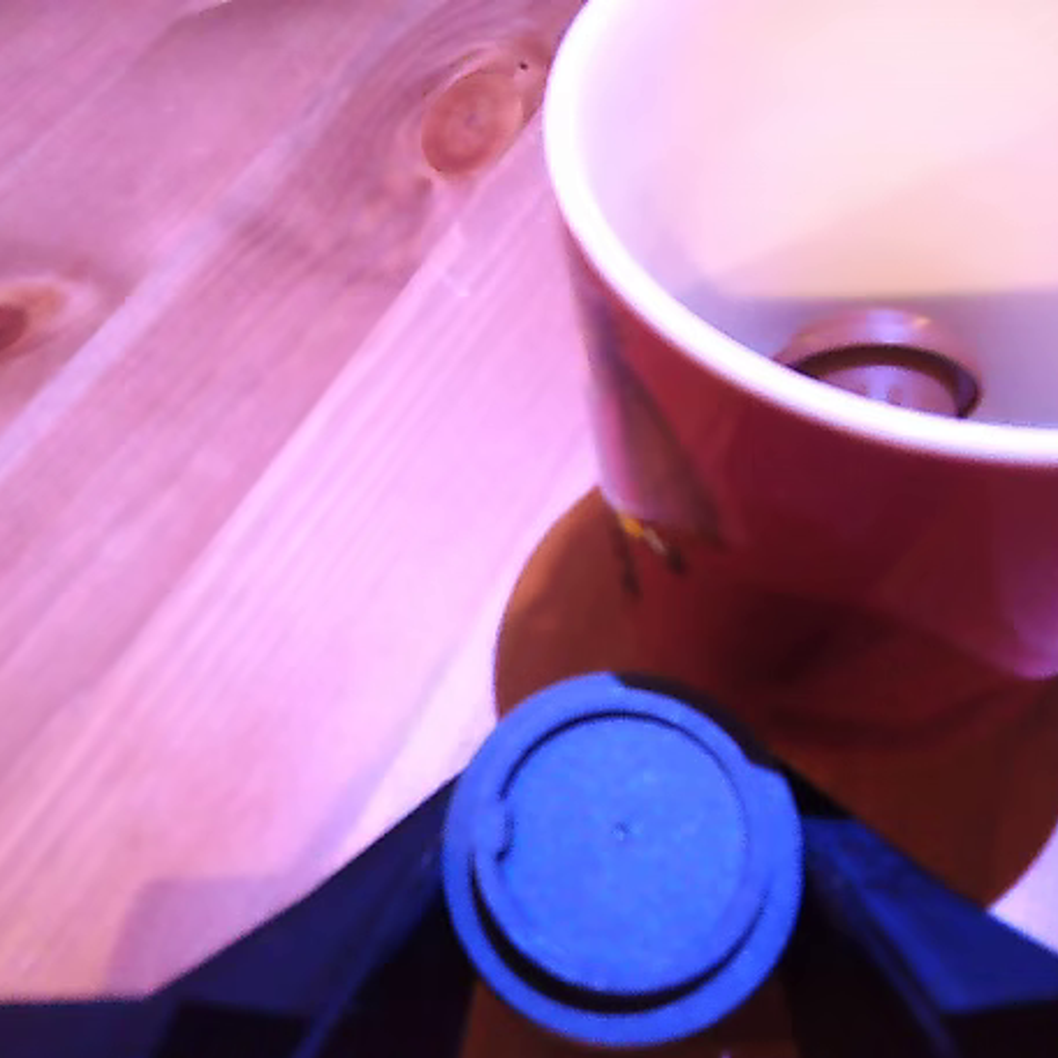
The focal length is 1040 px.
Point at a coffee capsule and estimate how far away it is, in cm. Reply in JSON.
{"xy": [619, 853], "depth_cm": 9.4}
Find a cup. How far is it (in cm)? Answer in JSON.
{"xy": [917, 498], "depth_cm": 8.4}
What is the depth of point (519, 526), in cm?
16.9
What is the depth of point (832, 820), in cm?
10.8
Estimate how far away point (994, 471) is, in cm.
7.8
